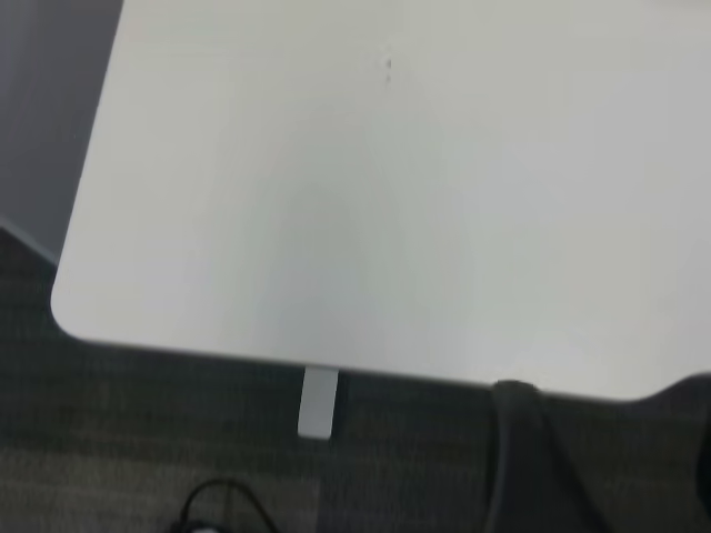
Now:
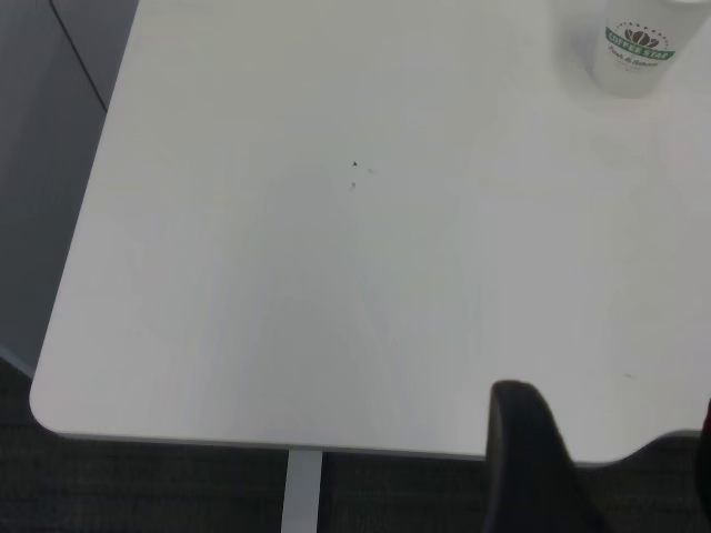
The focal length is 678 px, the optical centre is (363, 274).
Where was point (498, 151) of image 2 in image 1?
[541, 62]
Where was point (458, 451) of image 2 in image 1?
[473, 379]
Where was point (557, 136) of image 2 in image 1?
[607, 46]
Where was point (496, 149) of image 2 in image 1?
[539, 59]
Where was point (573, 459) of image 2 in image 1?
[590, 393]
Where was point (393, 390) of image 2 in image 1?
[412, 315]
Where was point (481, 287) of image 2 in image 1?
[511, 212]
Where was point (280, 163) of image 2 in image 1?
[305, 66]
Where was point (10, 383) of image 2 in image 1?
[35, 267]
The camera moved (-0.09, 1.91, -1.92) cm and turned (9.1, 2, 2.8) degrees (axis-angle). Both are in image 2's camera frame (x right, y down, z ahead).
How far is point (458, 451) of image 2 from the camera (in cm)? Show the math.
In image 1: (473, 379)
Lens distortion: small
Corrected for the turn = (473, 379) rotated by (-9.1, -2, -2.8) degrees = (460, 487)
Parallax in y = 487 - 451 = 36 px
Pixels from centre = 487 - 274 = 213 px
Depth = (focal length * move down - pixels from centre * move ahead) / parallax = (678 * 1.91 - 213 * (-1.92)) / 36 = (1294.98 - (-408.96)) / 36 = 1703.94 / 36 = 47.3 cm
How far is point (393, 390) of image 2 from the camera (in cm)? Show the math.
In image 1: (412, 315)
Lens distortion: small
Corrected for the turn = (412, 315) rotated by (-9.1, -2, -2.8) degrees = (394, 423)
Parallax in y = 423 - 390 = 33 px
Pixels from centre = 423 - 274 = 149 px
Depth = (focal length * move down - pixels from centre * move ahead) / parallax = (678 * 1.91 - 149 * (-1.92)) / 33 = (1294.98 - (-286.08)) / 33 = 1581.06 / 33 = 47.9 cm
